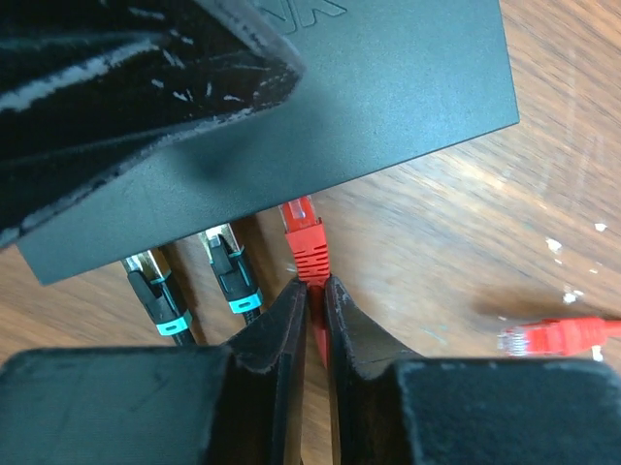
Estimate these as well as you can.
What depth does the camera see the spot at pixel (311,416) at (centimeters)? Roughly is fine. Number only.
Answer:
17
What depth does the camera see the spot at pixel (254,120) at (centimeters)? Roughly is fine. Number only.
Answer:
11
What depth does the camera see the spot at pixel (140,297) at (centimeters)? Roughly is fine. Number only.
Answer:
14
